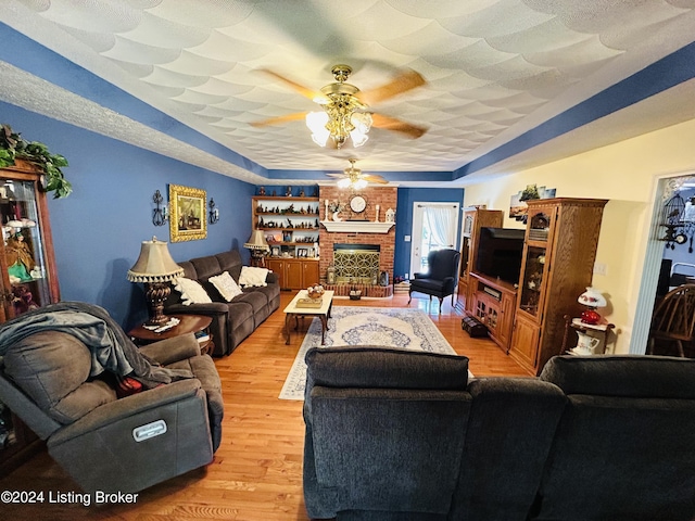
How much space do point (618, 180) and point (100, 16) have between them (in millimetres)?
3921

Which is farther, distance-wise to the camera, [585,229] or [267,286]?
[267,286]

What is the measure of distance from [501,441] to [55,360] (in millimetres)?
2148

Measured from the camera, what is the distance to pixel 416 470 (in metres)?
1.33

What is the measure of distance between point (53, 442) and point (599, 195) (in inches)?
176

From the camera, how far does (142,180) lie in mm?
3346

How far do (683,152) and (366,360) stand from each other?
9.15 feet

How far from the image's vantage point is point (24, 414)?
1.37 m

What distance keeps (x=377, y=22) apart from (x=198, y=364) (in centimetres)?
248

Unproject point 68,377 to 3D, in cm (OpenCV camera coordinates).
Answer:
(-140, 59, 143)

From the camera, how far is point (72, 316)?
5.31 feet

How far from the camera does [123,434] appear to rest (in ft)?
4.85

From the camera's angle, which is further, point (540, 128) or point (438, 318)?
point (438, 318)

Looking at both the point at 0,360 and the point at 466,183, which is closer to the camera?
the point at 0,360

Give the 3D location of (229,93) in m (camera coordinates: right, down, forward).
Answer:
(-0.89, -1.26, 2.15)

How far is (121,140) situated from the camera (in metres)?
2.98

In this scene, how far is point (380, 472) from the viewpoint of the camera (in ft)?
4.39

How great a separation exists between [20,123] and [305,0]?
2397mm

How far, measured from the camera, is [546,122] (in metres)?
2.59

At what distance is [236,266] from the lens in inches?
202

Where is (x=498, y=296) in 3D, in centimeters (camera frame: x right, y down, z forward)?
(208, 50, 391)

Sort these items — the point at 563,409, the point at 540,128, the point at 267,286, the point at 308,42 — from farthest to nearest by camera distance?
the point at 267,286 > the point at 540,128 > the point at 308,42 > the point at 563,409

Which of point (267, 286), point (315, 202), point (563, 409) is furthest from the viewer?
point (315, 202)
